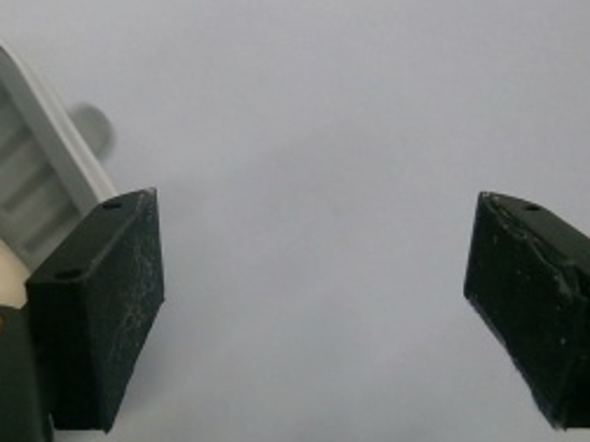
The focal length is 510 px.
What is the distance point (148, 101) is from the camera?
22.4cm

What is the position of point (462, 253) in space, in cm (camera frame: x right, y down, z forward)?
(7.1, 1.4, 21.8)

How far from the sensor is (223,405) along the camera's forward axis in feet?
0.601

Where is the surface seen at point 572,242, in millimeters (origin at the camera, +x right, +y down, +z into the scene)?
(47, 4, 86)

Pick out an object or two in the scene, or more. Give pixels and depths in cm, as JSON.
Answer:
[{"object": "grey ribbed plastic dish", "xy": [26, 148], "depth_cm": 16.8}]

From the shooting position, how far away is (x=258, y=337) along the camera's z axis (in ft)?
0.636

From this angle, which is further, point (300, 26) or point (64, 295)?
point (300, 26)

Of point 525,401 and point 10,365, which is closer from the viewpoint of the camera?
point 10,365

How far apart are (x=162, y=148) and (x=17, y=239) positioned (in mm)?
74

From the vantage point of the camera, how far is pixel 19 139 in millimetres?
168

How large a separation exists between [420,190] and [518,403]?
9.5 centimetres

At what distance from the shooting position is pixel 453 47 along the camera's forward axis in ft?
0.846

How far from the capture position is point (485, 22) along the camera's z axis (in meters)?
0.267

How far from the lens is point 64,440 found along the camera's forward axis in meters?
0.172

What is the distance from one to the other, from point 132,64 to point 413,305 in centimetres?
16.2

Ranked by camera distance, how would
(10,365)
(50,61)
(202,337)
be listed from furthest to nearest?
(50,61)
(202,337)
(10,365)

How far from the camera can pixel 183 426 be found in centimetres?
17.9
